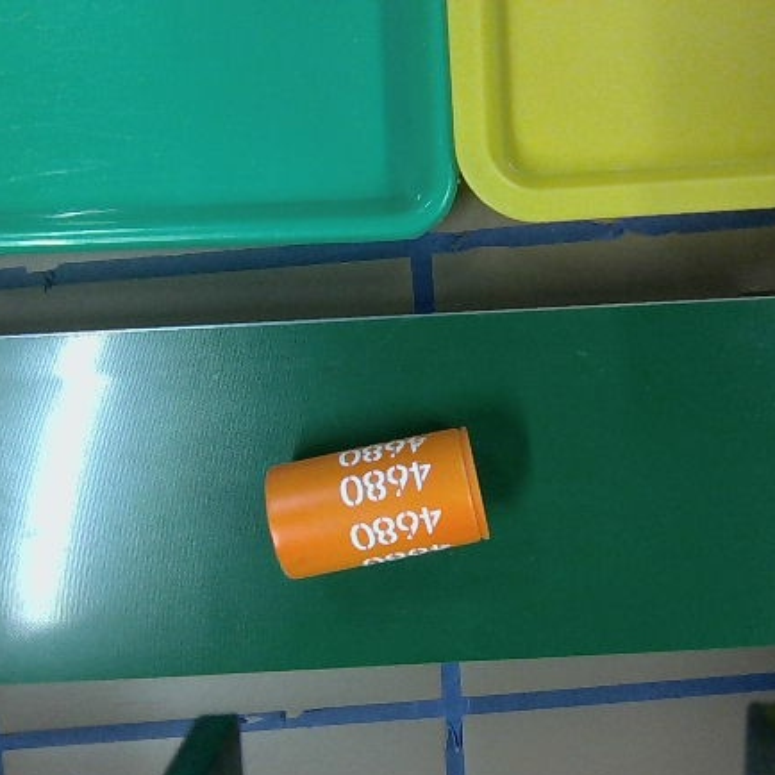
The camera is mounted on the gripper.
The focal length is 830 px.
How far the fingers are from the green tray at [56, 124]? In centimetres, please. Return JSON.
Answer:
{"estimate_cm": 35.5}
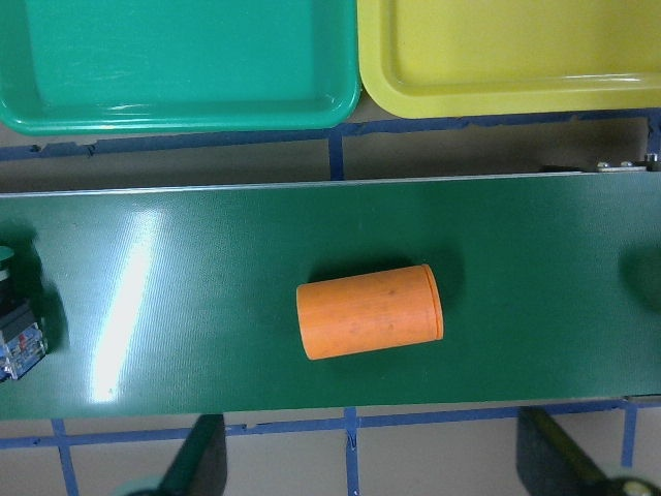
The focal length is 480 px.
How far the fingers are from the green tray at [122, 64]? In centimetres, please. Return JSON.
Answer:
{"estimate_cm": 30.5}
